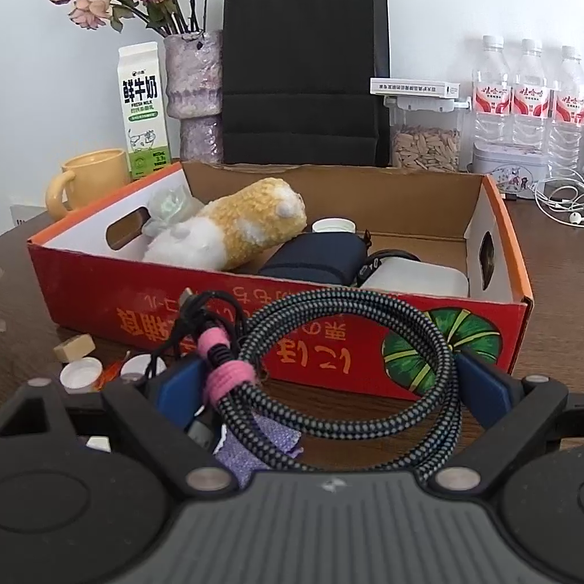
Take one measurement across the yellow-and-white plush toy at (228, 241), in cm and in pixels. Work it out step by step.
True size: about 5.7 cm
Edges: (208, 203), (240, 264)
Apparent size = sqrt((240 - 208)^2 + (264 - 203)^2) = 69 px
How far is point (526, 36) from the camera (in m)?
0.553
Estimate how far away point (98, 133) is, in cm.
87.4
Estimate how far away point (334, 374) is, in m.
0.224
